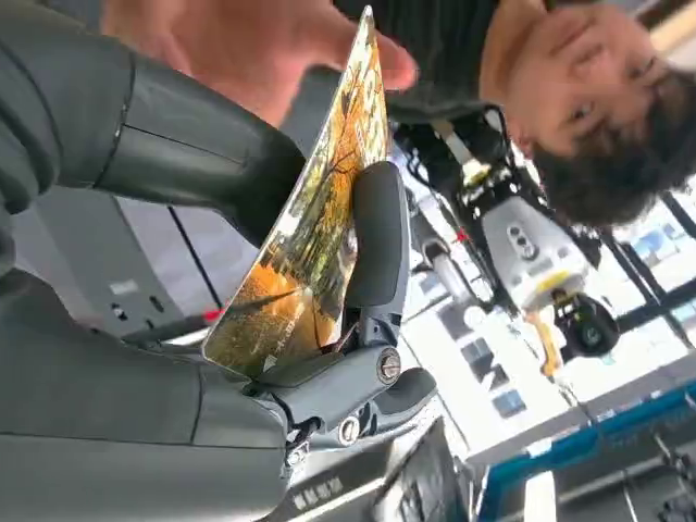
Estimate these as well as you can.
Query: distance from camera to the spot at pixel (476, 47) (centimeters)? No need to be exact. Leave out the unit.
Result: 60
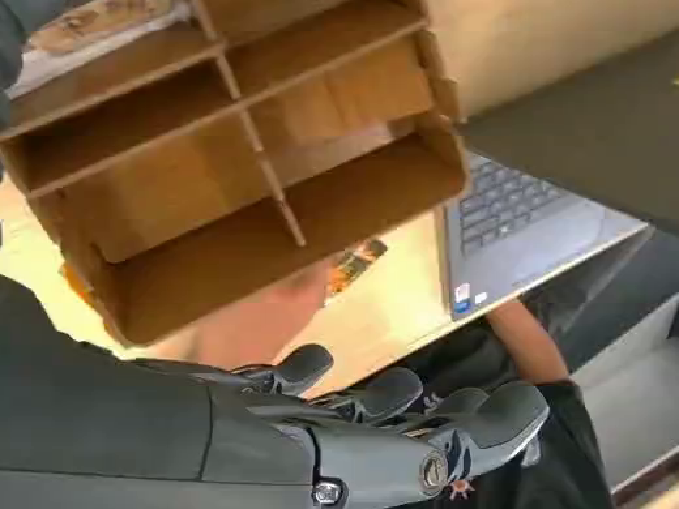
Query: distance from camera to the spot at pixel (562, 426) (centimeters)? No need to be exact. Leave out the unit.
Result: 82
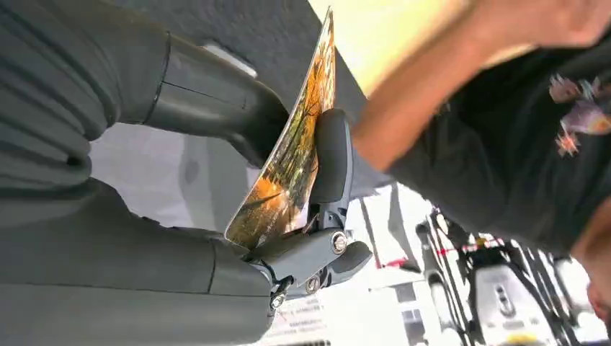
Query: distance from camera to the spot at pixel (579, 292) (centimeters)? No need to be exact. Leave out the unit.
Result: 128
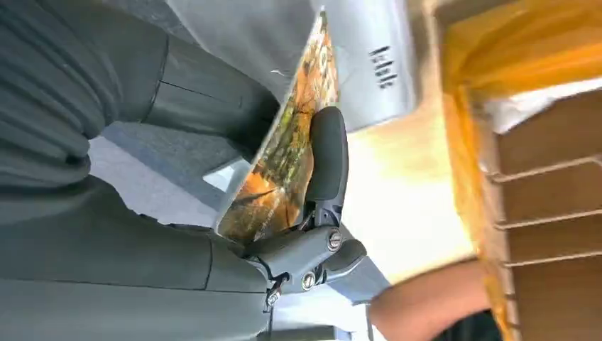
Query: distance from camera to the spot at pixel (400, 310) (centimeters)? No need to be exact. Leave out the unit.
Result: 50
